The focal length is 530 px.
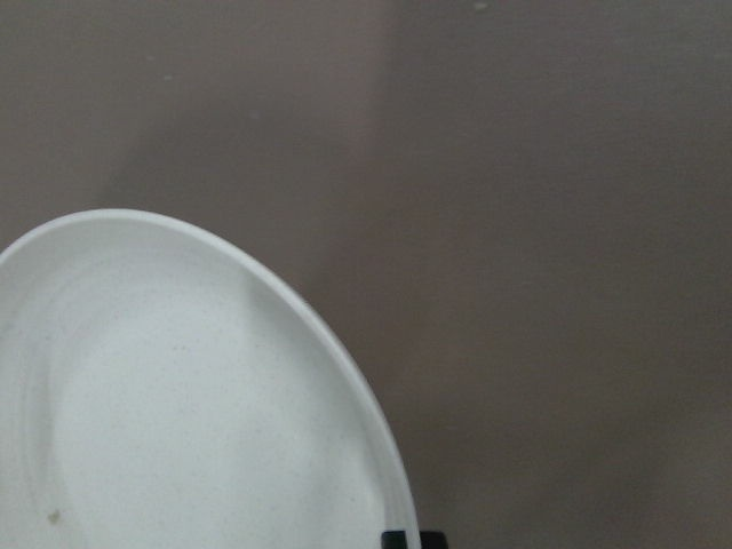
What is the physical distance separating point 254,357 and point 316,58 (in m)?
0.140

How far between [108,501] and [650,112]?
0.260 metres

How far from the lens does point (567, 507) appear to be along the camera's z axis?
0.735 ft

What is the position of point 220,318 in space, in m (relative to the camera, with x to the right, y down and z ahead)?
(-0.053, 0.016, 0.189)

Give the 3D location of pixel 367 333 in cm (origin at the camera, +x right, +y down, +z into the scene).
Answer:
(0.0, 2.8, 24.6)

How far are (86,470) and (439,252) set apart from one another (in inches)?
6.72

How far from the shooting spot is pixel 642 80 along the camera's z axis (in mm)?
200

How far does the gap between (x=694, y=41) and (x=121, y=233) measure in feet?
0.718

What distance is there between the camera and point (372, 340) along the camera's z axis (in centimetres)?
24.6

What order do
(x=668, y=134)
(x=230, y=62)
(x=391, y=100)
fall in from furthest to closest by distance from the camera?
(x=230, y=62)
(x=391, y=100)
(x=668, y=134)

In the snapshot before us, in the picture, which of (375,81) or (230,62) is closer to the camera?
(375,81)

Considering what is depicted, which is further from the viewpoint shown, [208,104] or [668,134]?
[208,104]

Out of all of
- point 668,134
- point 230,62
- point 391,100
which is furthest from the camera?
point 230,62

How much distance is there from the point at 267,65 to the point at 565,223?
0.154 metres

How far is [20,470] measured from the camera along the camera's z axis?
0.217 m

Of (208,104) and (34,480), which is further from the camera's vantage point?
(208,104)

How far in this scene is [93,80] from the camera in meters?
0.282

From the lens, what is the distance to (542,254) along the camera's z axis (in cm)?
21.9

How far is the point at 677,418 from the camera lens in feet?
0.677

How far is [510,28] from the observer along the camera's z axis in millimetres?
214

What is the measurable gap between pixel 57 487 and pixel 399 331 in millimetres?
156

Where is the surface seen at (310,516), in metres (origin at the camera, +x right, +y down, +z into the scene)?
(-0.020, 0.084, 0.183)

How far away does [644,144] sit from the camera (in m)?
0.203
